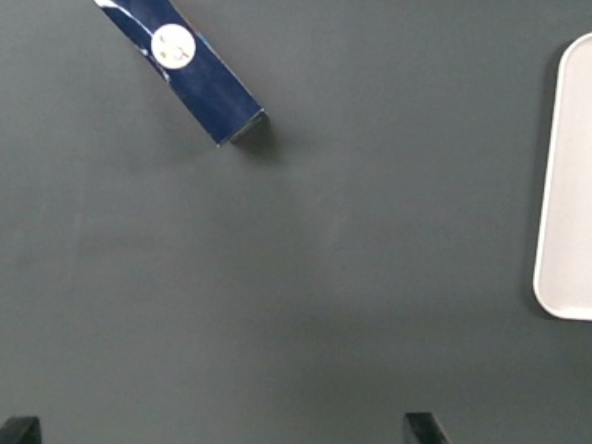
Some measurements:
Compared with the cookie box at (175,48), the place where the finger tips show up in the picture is lower.
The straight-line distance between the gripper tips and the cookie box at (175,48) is 13 inches.
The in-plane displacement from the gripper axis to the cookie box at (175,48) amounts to 2 inches left and 5 inches up.
